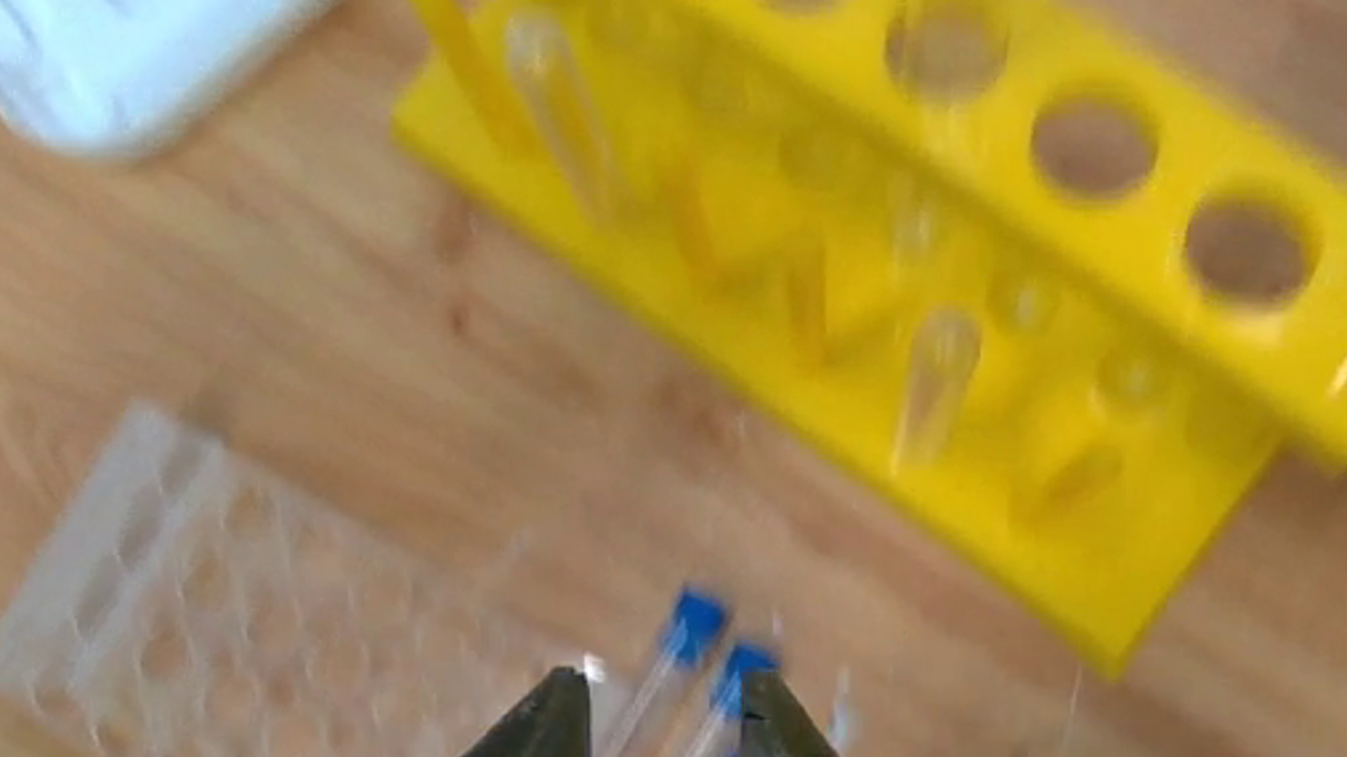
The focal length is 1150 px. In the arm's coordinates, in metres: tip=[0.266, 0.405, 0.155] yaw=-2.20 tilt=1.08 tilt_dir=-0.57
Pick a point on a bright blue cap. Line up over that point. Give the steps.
Bright blue cap: at (700, 609)
Where the gripper would land: (747, 739)
Error right in the picture ≈ -0.010 m
Error up in the picture ≈ 0.031 m
Picture right, in the arm's axes = (cos(yaw), sin(yaw)) = (cos(-2.20), sin(-2.20)) = (-0.589, -0.808)
Picture up, in the arm's axes = (-sin(yaw), cos(yaw)) = (0.808, -0.589)
Move = error right · picture right + error up · picture up = -0.010 · (-0.589, -0.808) + 0.031 · (0.808, -0.589) = (0.031, -0.010) m
Target = tip + move = (0.266, 0.405) + (0.031, -0.010) = (0.297, 0.395) m
Length of the move = √(0.031² + (-0.010)²) = 0.033 m
Lined up already (within 0.02 m)? 0.033 ≥ 0.02, so no
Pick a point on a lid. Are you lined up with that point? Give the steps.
Lid: at (104, 17)
Where the gripper would land: (747, 739)
Error right in the picture ≈ -0.180 m
Error up in the picture ≈ 0.202 m
Picture right, in the arm's axes = (cos(yaw), sin(yaw)) = (cos(-2.20), sin(-2.20)) = (-0.589, -0.808)
Picture up, in the arm's axes = (-sin(yaw), cos(yaw)) = (0.808, -0.589)
Move = error right · picture right + error up · picture up = -0.180 · (-0.589, -0.808) + 0.202 · (0.808, -0.589) = (0.269, 0.026) m
Target = tip + move = (0.266, 0.405) + (0.269, 0.026) = (0.535, 0.431) m
Length of the move = √(0.269² + 0.026²) = 0.270 m
Lined up (within 0.02 m)? 0.270 ≥ 0.02, so no
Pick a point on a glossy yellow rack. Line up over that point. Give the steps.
Glossy yellow rack: at (957, 277)
Where the gripper would land: (747, 739)
Error right in the picture ≈ 0.053 m
Error up in the picture ≈ 0.110 m
Picture right, in the arm's axes = (cos(yaw), sin(yaw)) = (cos(-2.20), sin(-2.20)) = (-0.589, -0.808)
Picture up, in the arm's axes = (-sin(yaw), cos(yaw)) = (0.808, -0.589)
Move = error right · picture right + error up · picture up = 0.053 · (-0.589, -0.808) + 0.110 · (0.808, -0.589) = (0.058, -0.108) m
Target = tip + move = (0.266, 0.405) + (0.058, -0.108) = (0.324, 0.297) m
Length of the move = √(0.058² + (-0.108)²) = 0.123 m
Lined up already (within 0.02 m)? 0.123 ≥ 0.02, so no
